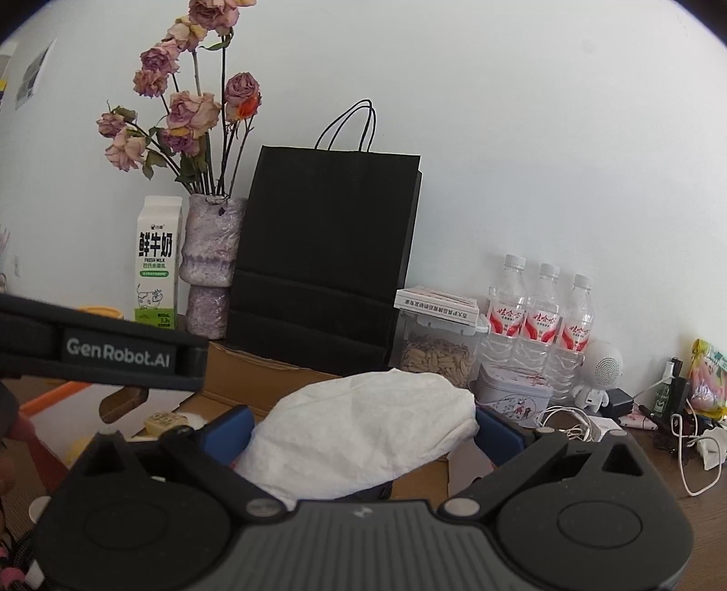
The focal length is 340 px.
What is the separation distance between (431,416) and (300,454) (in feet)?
0.158

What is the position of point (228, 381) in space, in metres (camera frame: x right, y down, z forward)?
(-0.148, 0.057, 0.346)

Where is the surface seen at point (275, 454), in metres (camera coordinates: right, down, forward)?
(-0.031, 0.043, 0.108)

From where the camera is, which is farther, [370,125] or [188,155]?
[370,125]

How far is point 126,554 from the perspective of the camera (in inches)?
1.36

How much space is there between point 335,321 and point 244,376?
0.550 feet

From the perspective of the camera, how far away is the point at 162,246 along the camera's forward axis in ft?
1.502

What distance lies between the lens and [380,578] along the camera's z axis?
0.039 m

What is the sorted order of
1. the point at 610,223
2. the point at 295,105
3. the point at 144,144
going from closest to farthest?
1. the point at 144,144
2. the point at 610,223
3. the point at 295,105

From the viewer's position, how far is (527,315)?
18.87 inches

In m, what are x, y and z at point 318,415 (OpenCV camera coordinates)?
(-0.016, 0.030, 0.115)

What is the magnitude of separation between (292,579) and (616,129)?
2.349 feet

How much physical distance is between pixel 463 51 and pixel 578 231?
38.2 cm

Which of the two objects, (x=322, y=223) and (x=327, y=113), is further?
(x=327, y=113)

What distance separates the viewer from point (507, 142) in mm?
463

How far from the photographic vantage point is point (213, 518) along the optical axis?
1.92 inches

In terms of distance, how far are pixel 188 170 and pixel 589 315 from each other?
69.1cm

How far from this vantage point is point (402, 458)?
0.347 ft

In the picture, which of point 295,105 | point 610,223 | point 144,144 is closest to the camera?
point 144,144

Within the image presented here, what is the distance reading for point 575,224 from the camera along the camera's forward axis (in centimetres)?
46.7

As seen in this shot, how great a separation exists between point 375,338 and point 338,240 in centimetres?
14.2

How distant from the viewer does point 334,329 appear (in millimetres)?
473

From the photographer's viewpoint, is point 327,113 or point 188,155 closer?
point 188,155
